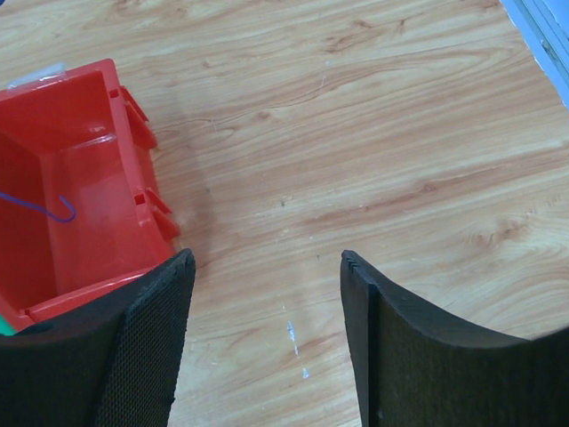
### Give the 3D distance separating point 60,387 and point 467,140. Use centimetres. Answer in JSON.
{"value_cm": 35.0}

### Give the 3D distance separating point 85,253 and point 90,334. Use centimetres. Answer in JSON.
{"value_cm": 28.3}

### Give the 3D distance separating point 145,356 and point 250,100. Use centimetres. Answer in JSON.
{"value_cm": 30.2}

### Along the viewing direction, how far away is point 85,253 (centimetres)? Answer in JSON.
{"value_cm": 32.0}

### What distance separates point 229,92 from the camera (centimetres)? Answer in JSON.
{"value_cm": 36.5}

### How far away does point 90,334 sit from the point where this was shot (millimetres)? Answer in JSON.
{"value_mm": 70}

